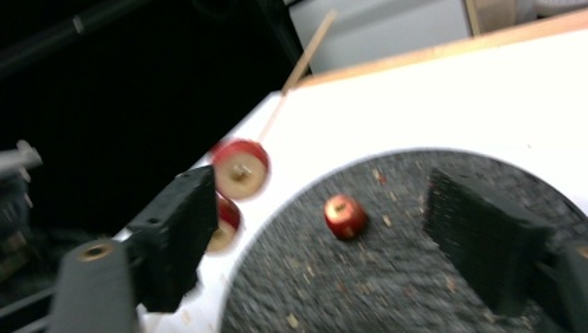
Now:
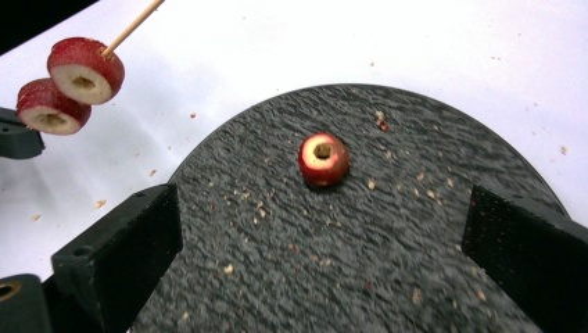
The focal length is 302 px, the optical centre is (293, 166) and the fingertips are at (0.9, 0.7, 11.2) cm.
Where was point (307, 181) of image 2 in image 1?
[337, 235]
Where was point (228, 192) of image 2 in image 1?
[284, 266]
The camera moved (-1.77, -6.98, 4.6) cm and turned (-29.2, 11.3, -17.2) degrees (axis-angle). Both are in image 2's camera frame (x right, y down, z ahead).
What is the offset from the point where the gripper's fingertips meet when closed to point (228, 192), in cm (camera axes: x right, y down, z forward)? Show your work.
In image 1: (284, 266)
Lens distortion: small
With the camera's turn undone = (284, 266) rotated by (29.2, -11.3, 17.2) degrees = (218, 94)
Shift in y = 94 - 192 = -98 px
Pixels from centre = 94 - 166 = -72 px
Depth = (focal length · move down - pixels from centre · move ahead) / shift = (302 · (-6.98) - (-72) · 4.6) / (-98) = (-2107.96 - (-331.2)) / (-98) = -1776.76 / (-98) = 18.1 cm
Right of the camera = (x - centre x) · depth / focal length = (228 - 293) · 18.1 / 302 = -3.9 cm
Down from the camera = (y - centre y) · depth / focal length = (192 - 166) · 18.1 / 302 = 1.6 cm
From the fingertips = (right, down, depth) - fingertips = (-3.9, 1.6, 18.1) - (0.9, 0.7, 11.2) = (-4.8, 0.9, 6.9) cm
Between the fingers? no
